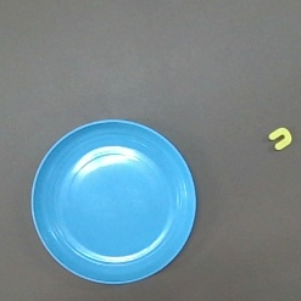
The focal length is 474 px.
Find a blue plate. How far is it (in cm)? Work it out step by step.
Pixel: (115, 202)
Edges: (55, 143), (172, 260)
Span in the image = √((172 - 55)² + (260 - 143)²) = 165 px
Real span ≈ 19.9 cm
Distance = focal length × real span / span in the image = 474 × 19.9 / 165 = 57.2 cm
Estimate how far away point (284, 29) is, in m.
0.576
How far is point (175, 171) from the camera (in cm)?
57.5
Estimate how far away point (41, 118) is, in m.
0.586
